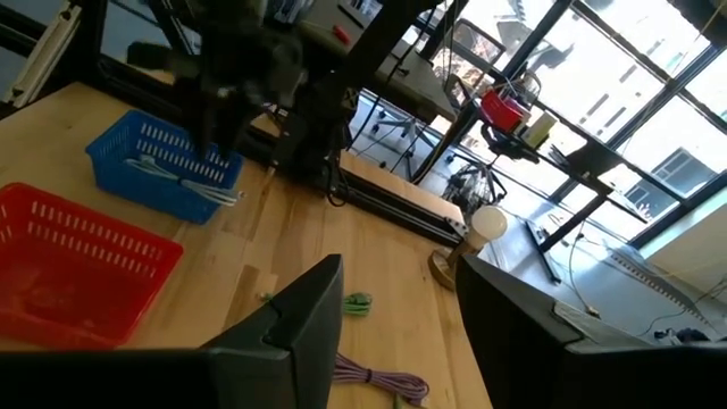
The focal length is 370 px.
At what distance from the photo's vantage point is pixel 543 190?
4.007 meters

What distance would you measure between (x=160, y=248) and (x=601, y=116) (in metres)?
4.203

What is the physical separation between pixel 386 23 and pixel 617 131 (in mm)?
4072

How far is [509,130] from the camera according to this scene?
228.3 centimetres

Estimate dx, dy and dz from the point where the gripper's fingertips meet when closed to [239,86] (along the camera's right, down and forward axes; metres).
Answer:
(-0.144, -0.139, 0.263)

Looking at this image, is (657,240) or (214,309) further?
(657,240)

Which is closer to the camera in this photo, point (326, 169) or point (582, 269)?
point (326, 169)

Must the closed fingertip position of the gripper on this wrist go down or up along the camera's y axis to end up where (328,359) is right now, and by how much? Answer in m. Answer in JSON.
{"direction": "down", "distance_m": 0.017}

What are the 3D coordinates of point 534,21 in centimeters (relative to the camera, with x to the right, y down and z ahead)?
(141.5, -158.8, 314.8)

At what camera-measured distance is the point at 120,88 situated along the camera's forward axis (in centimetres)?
55.4

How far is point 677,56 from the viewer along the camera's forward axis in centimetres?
332.3

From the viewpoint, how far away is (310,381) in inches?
2.75

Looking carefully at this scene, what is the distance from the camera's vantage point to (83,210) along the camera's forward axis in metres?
0.341

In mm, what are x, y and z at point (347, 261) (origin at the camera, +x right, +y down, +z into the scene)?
(-36, 88, 567)

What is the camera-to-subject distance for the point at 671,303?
3922 millimetres

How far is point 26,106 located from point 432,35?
1176 millimetres

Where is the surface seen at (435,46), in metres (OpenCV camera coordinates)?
(0.234, -0.570, 1.315)

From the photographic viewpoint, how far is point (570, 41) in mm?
3247

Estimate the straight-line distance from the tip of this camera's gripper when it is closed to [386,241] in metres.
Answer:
0.552

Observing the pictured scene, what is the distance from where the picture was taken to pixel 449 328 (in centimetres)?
57.9

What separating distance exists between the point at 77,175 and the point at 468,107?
245.1cm

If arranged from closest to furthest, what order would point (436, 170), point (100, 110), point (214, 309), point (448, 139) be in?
point (214, 309)
point (100, 110)
point (448, 139)
point (436, 170)

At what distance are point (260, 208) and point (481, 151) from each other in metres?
3.204

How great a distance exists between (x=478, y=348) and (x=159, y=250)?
0.365 meters

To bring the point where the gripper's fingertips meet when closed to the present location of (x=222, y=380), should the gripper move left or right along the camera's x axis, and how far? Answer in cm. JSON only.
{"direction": "left", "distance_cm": 2.5}

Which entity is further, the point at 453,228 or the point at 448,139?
the point at 448,139

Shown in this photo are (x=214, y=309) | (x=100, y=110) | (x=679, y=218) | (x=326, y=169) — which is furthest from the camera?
(x=679, y=218)
